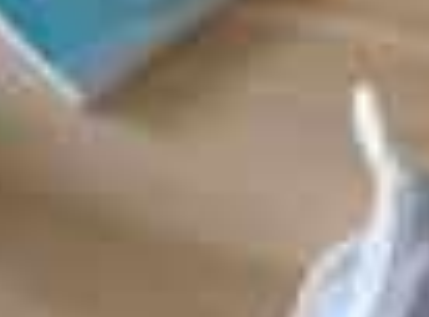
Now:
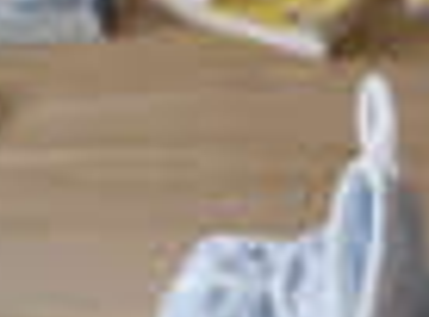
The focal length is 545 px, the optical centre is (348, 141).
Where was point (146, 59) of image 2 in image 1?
out of view
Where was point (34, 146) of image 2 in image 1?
[411, 29]
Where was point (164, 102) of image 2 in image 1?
out of view
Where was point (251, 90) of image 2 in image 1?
out of view
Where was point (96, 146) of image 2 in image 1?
out of view
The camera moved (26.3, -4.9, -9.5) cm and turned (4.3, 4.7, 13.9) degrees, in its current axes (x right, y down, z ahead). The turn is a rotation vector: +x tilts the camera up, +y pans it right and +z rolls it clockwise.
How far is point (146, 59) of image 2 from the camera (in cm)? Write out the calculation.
Match in image 1: out of view, so can't triangulate
Depth: about 46.9 cm
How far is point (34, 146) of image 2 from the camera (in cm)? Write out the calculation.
Match in image 1: (411, 29)
Lens distortion: too large to triangulate
Depth: about 40.6 cm
